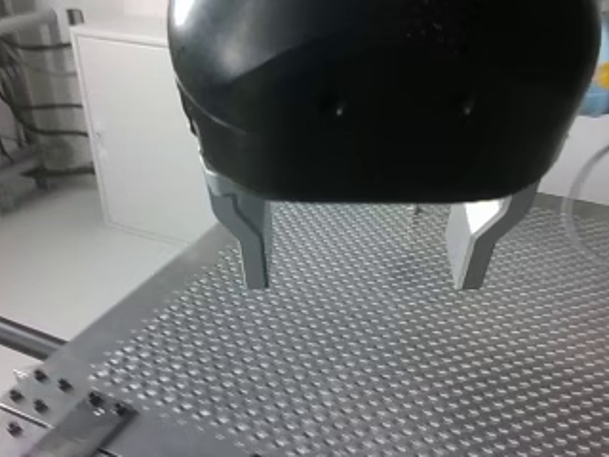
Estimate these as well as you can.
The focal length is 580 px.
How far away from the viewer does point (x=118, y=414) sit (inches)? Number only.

20.9

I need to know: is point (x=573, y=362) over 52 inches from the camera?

no

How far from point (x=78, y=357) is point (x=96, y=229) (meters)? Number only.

1.724

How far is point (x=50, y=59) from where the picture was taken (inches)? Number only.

89.7

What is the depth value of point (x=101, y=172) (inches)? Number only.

82.7

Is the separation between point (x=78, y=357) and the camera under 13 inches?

no

